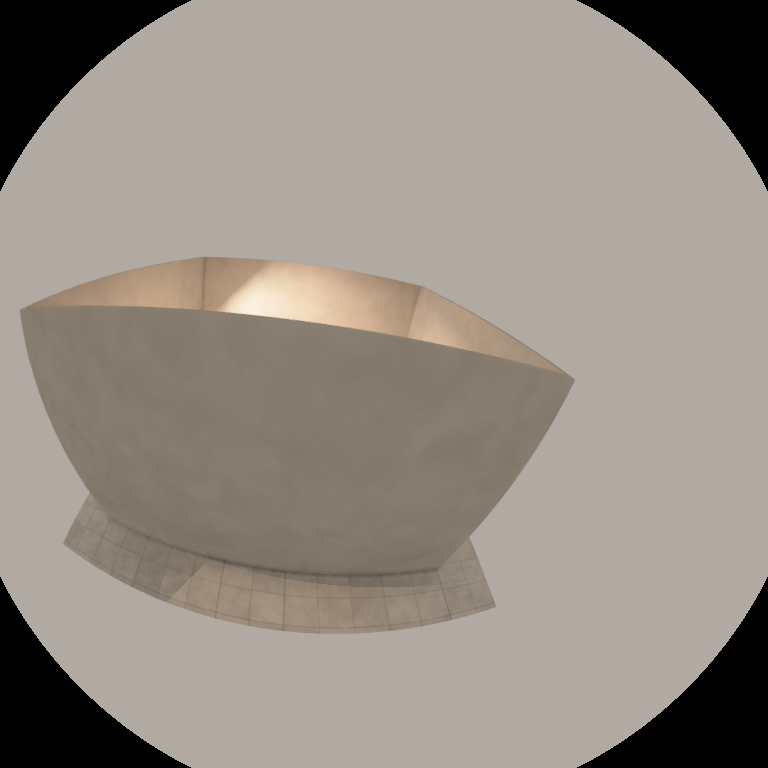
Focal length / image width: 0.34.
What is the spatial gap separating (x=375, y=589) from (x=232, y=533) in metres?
1.477

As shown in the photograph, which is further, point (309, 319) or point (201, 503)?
point (309, 319)

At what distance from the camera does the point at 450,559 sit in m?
2.453

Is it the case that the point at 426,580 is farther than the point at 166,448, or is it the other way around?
the point at 426,580

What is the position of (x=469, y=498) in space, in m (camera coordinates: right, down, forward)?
(0.602, 0.806, 1.634)

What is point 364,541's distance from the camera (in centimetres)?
174.1

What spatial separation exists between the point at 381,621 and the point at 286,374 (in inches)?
94.09

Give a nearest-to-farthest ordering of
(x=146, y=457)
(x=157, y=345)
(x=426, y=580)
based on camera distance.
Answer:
(x=157, y=345) < (x=146, y=457) < (x=426, y=580)

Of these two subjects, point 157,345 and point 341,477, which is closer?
point 157,345

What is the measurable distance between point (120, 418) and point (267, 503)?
1080 millimetres

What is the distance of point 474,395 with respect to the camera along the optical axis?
118.7 cm

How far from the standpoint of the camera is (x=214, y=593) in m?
1.464

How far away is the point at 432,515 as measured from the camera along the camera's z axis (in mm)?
1668

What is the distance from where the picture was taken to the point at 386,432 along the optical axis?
3.993 feet

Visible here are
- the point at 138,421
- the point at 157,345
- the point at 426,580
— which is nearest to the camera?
the point at 157,345

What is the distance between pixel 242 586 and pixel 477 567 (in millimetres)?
2548

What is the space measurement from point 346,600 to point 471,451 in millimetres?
1935

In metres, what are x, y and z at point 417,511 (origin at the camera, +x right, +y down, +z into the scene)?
(0.228, 0.868, 1.609)

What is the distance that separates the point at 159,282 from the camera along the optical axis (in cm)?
228.4

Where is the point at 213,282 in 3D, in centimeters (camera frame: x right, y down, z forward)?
(-291.1, -173.3, 352.3)

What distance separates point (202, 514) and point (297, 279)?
11.693 ft

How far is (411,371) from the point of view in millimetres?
1075

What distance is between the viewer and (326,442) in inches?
47.18
